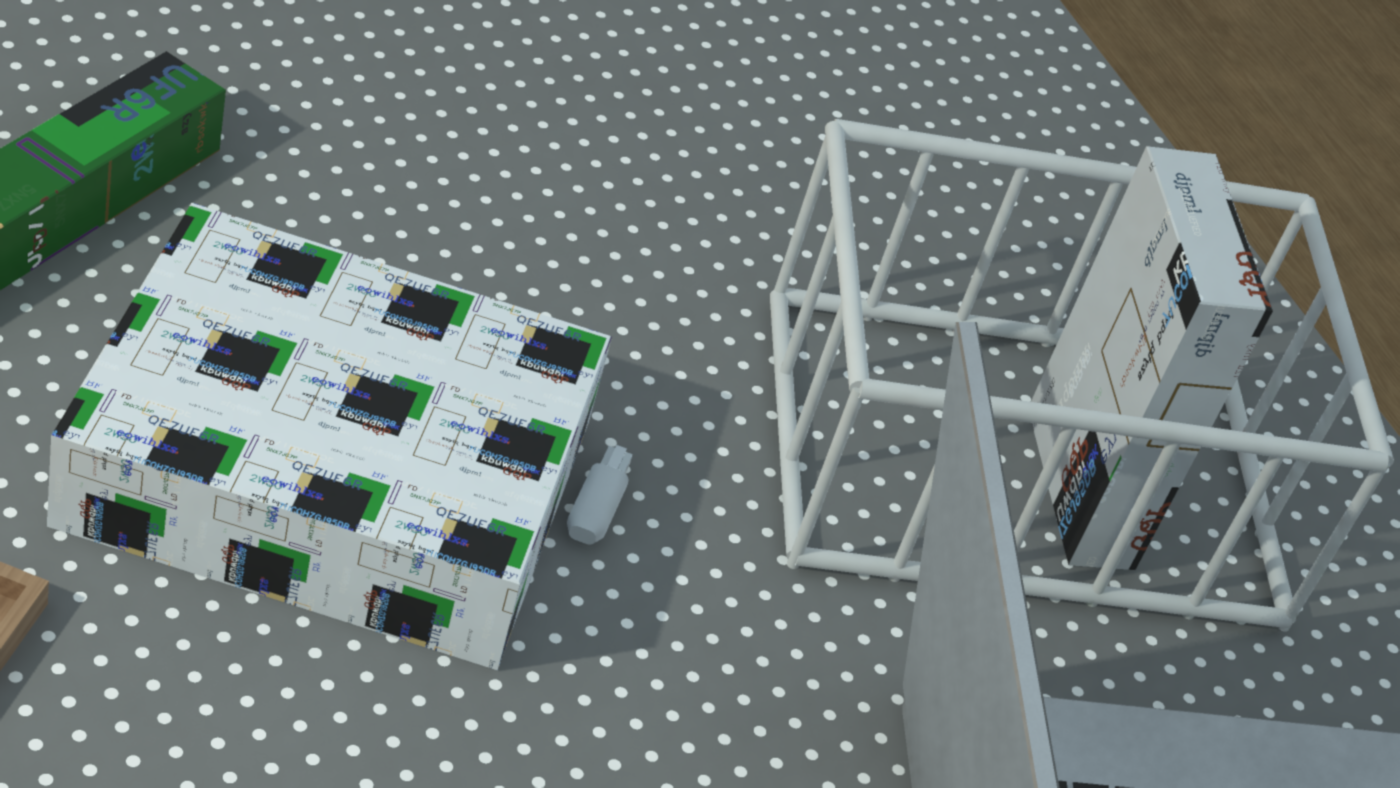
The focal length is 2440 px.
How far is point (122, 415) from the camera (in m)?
1.007
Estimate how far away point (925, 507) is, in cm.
108.1
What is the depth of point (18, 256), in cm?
111.8
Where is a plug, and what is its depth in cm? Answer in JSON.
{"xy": [599, 496], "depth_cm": 109.6}
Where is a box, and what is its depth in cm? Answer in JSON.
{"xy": [329, 434], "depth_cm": 102.4}
